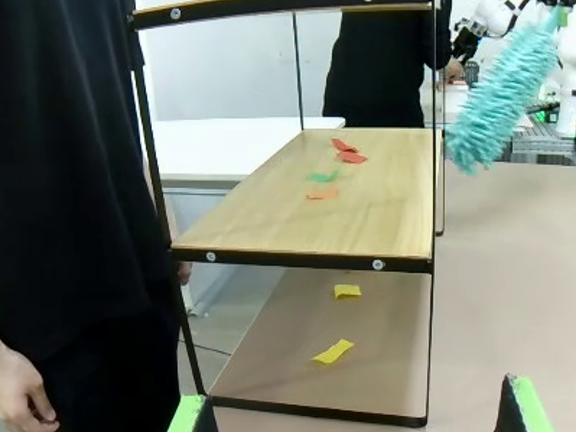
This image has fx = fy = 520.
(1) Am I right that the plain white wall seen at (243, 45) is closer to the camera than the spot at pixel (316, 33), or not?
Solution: Yes.
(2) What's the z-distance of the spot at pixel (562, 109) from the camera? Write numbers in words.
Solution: One thousand nine hundred twenty-nine millimetres.
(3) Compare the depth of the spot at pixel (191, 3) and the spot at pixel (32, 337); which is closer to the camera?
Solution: The spot at pixel (191, 3).
